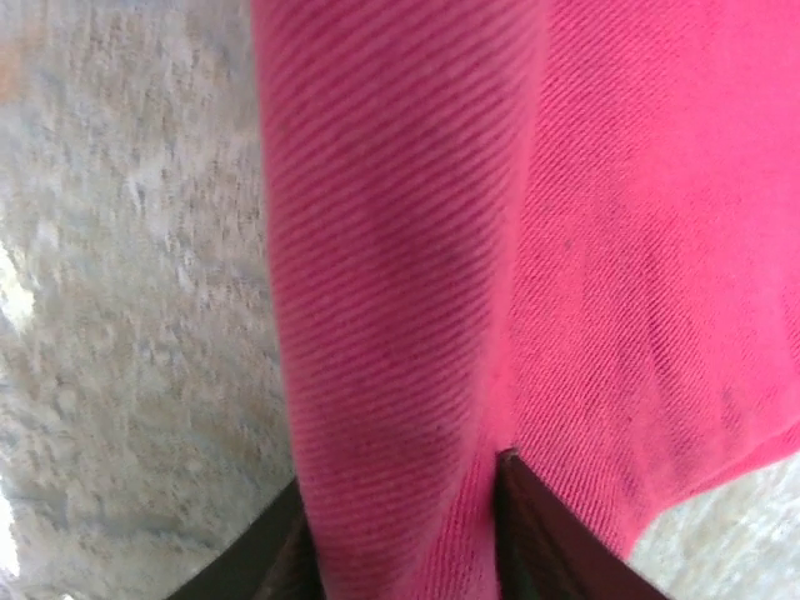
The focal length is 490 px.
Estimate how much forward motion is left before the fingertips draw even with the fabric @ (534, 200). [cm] 3.4 cm.
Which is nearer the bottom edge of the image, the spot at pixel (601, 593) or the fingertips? The spot at pixel (601, 593).
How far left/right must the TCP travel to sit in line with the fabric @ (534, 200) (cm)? Right: 2.6 cm.
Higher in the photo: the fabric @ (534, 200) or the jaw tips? The fabric @ (534, 200).
